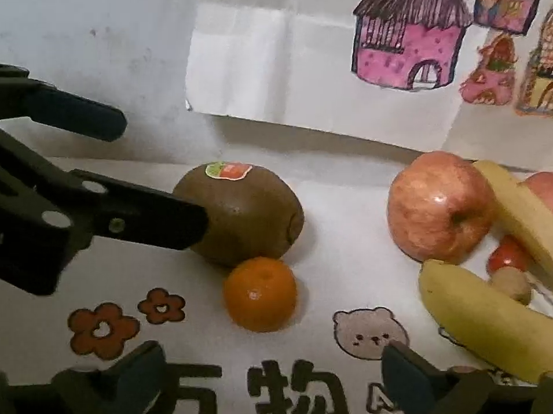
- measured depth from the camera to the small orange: 7.3 inches
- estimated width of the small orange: 1.3 inches
